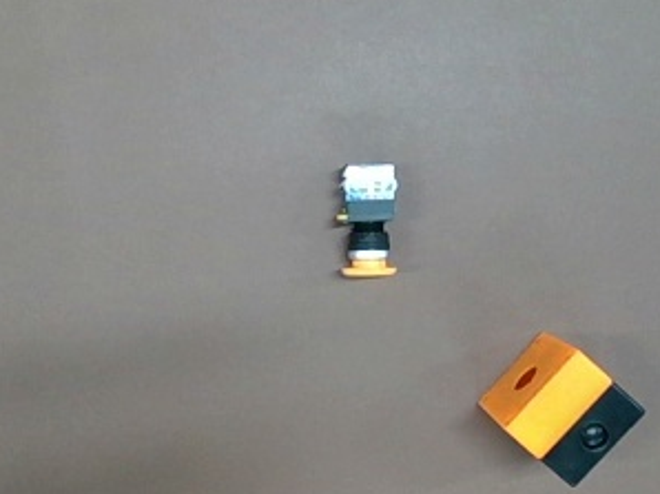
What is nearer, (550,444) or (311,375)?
(550,444)

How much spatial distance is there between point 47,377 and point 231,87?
25.0 cm

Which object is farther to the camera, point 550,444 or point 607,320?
point 607,320

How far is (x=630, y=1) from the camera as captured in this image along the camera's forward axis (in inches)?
24.83

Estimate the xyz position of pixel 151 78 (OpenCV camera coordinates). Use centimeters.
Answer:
(-12.6, -11.7, 60.8)

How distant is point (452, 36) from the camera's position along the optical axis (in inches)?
24.51

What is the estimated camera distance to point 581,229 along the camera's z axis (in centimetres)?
63.9

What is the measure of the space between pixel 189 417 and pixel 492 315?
0.777 feet

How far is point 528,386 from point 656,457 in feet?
0.477

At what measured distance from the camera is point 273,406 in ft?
2.069

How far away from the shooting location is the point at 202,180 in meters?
0.616

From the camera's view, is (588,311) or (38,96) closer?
(38,96)

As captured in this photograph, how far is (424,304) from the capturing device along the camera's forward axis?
2.082 ft

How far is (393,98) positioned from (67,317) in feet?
0.925

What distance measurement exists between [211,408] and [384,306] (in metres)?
0.148

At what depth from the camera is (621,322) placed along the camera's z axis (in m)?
0.647

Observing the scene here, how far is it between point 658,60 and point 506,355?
9.15 inches

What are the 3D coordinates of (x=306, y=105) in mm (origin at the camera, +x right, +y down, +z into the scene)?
(-18, -98, 618)

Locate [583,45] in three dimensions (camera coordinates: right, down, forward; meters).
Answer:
(0.176, -0.139, 0.630)

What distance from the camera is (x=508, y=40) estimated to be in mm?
626

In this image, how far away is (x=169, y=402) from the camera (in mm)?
624
